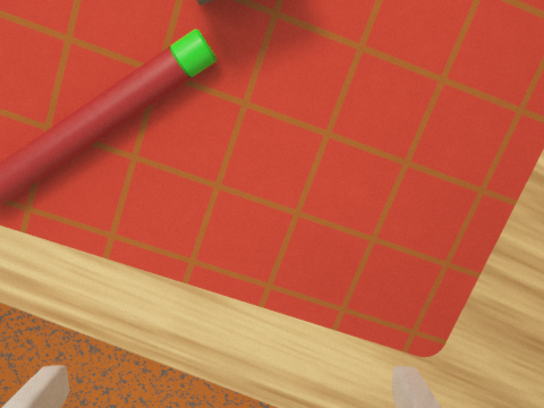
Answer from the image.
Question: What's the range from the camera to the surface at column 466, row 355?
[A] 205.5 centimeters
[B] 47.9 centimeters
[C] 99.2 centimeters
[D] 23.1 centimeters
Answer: [D] 23.1 centimeters

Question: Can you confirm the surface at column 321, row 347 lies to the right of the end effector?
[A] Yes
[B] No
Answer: [A] Yes

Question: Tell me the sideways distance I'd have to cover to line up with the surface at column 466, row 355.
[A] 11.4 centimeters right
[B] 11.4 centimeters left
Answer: [A] 11.4 centimeters right

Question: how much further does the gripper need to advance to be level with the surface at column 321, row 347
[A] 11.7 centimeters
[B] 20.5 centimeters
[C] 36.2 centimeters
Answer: [A] 11.7 centimeters

